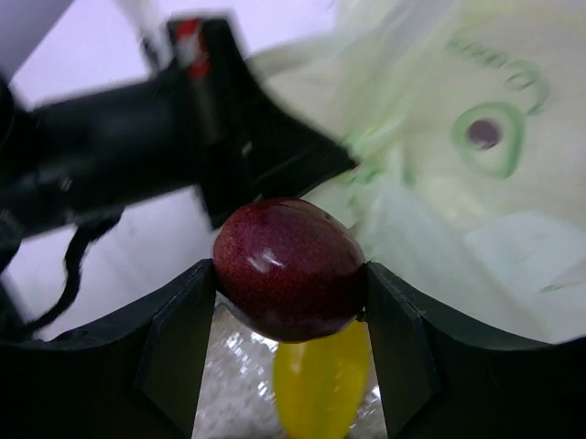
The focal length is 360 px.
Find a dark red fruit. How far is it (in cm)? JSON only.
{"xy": [288, 261], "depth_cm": 12.5}
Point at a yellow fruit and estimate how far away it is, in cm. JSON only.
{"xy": [320, 389], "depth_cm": 22.4}
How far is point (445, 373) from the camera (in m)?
0.069
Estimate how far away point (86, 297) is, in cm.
33.4
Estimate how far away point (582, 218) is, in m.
0.227
